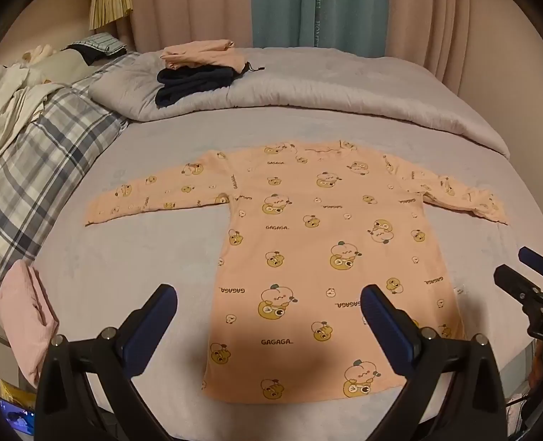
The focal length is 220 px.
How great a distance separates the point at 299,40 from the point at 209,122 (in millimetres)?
894

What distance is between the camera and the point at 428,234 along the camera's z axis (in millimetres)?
300

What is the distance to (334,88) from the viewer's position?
1.761 feet

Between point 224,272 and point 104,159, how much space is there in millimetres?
515

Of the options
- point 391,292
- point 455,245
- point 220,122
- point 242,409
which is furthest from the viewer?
point 220,122

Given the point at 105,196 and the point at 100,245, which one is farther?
the point at 105,196

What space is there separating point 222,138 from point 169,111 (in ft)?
0.84

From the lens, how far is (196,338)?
0.22 m

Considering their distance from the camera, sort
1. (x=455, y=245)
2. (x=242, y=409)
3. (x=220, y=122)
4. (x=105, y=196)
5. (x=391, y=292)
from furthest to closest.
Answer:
1. (x=220, y=122)
2. (x=105, y=196)
3. (x=455, y=245)
4. (x=391, y=292)
5. (x=242, y=409)

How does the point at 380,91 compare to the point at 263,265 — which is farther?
the point at 380,91

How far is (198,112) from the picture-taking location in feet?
1.93

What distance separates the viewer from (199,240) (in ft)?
1.02

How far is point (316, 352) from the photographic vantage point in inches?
8.27

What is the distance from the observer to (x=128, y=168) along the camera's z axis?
0.44 meters

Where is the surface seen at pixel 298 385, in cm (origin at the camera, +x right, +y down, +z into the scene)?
(2.9, 17.4, 18.6)

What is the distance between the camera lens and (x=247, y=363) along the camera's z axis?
8.07 inches

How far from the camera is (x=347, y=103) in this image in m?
0.54

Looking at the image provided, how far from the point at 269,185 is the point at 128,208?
0.27 m

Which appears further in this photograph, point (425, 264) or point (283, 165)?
point (283, 165)

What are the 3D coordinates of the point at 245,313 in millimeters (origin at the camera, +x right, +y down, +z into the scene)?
(-31, 110, 244)

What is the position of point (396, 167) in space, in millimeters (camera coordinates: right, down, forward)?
(269, -116, 413)

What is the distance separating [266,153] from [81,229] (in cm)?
42.4

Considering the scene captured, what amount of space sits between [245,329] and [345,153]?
37.8 centimetres
